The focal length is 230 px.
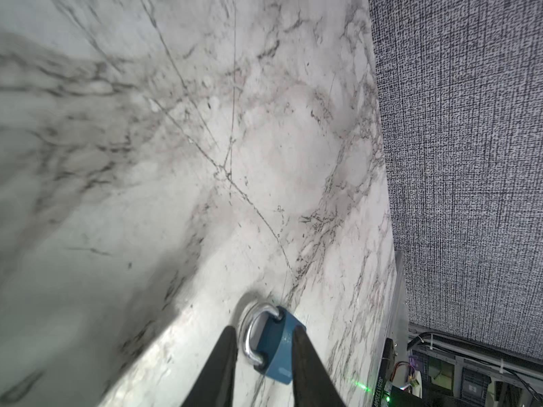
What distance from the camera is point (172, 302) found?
0.318 ft

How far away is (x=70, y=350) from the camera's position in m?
0.069

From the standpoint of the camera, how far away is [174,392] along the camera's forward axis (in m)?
0.098

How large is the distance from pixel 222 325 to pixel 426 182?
499mm

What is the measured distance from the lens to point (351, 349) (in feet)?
0.941

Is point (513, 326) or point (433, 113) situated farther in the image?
point (513, 326)

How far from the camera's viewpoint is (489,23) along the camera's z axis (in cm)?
32.8

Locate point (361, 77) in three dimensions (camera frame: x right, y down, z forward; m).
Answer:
(0.116, -0.152, 0.303)

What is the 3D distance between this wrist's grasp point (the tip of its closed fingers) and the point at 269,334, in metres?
0.055

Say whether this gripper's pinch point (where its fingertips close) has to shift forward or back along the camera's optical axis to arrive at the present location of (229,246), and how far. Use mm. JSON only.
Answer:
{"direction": "forward", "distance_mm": 31}

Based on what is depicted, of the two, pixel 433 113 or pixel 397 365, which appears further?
pixel 397 365

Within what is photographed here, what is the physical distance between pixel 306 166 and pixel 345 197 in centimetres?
9.5

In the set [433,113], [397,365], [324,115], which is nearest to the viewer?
[324,115]

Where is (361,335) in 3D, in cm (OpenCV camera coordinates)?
(12.6, 17.4, 32.3)

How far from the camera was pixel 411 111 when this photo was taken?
42.3 centimetres

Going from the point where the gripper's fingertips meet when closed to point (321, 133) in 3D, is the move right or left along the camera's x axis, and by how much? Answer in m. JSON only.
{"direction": "right", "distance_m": 0.050}

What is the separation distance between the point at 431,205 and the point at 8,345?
0.593 metres

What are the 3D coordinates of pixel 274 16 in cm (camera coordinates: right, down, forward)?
(0.2, -11.5, 15.3)

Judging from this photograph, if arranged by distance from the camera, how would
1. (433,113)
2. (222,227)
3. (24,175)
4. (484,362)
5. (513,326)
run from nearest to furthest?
(24,175) < (222,227) < (433,113) < (513,326) < (484,362)

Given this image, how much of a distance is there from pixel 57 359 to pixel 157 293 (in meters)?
0.033

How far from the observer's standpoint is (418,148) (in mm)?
449

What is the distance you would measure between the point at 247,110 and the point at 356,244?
226 millimetres

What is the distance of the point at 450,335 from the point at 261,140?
2.642 ft

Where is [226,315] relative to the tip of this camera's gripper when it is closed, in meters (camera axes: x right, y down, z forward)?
(-0.020, 0.004, 0.029)

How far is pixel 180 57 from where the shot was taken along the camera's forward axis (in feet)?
0.326

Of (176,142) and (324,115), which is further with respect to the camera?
(324,115)

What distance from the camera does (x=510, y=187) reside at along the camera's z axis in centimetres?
41.0
